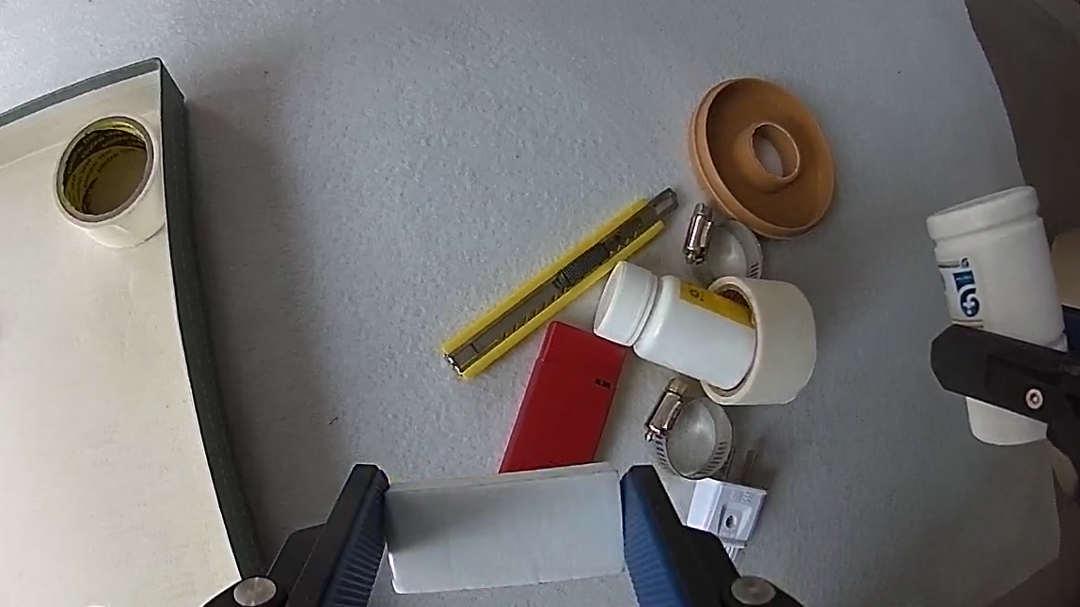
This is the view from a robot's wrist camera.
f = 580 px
<question>the depth at the white plastic bottle at pixel (696, 332)?
a) 208 mm
b) 381 mm</question>
<answer>a)</answer>
<question>Would you say the white plastic bottle at pixel (696, 332) is wider than 20 mm?
a) Yes
b) No</question>
<answer>a)</answer>
<question>how far between the tray at pixel (70, 481) and the white plastic bottle at pixel (696, 332)
a) 2199 mm
b) 1073 mm
c) 523 mm
d) 255 mm</question>
<answer>d)</answer>
